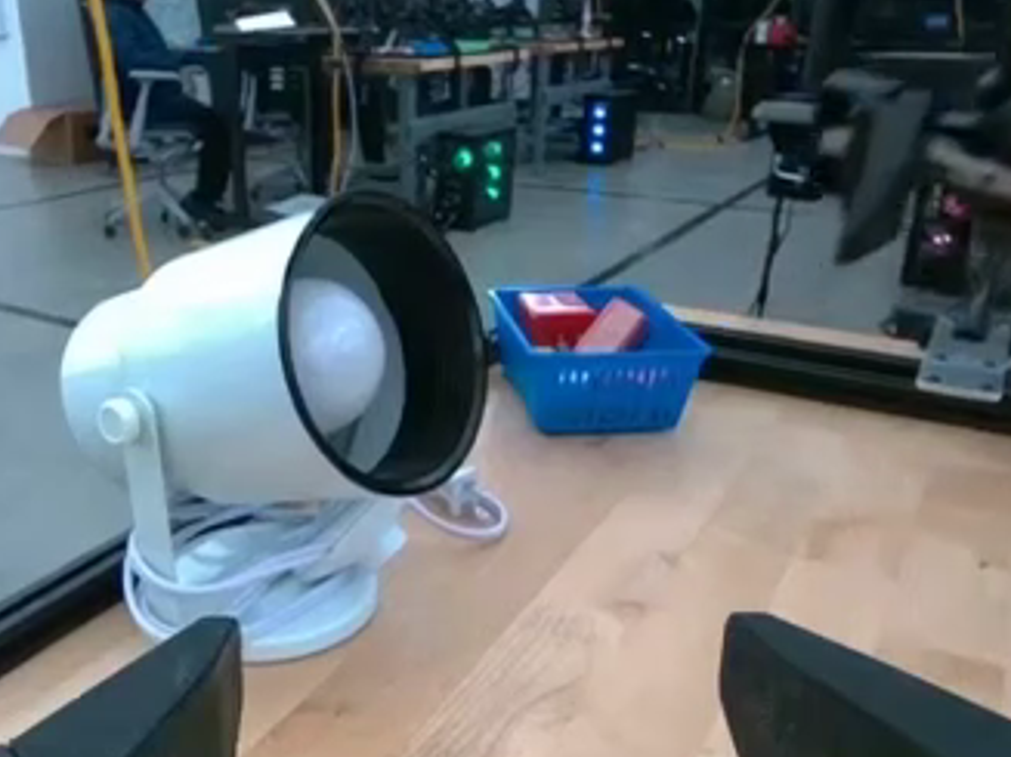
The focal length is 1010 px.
Turning the picture 90 degrees clockwise into portrait, which half would hold the lamp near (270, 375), the bottom or top?
Top
A point one quarter of the way from the red charger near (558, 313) toward the lamp lies on which side of the red charger, right or left?
Left
Were both items moved onto the same ray from the camera without changing their distances, which would be the occluder, the red charger or the lamp?
The lamp
Which of the red charger or the lamp could the wrist camera touch with a shorter straight move?
The lamp
